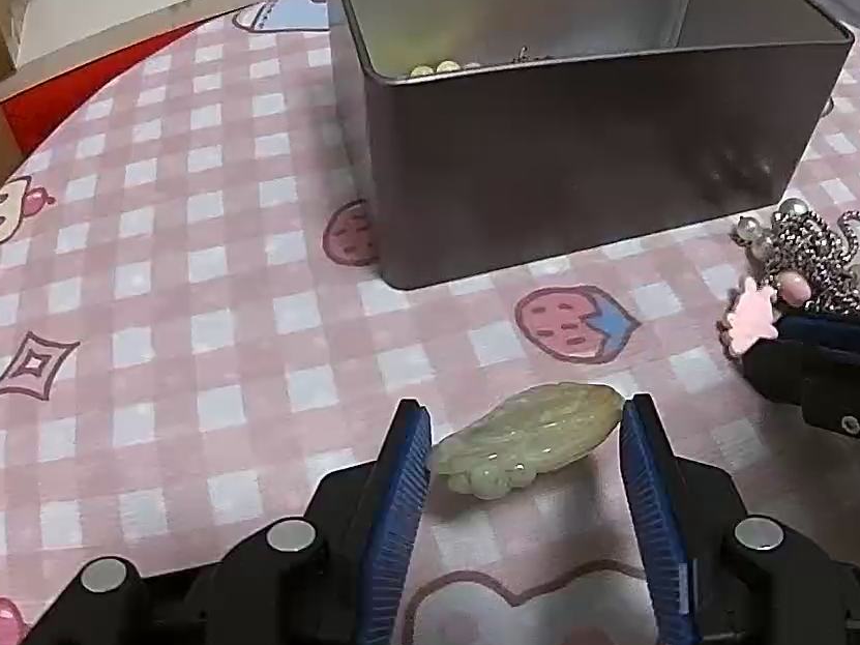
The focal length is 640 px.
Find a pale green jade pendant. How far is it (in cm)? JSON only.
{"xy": [528, 450], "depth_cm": 11.4}
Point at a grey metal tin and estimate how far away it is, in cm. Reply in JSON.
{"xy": [595, 154], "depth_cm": 15.9}
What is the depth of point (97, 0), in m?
0.89
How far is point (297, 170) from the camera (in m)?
0.20
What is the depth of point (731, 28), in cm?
22.1
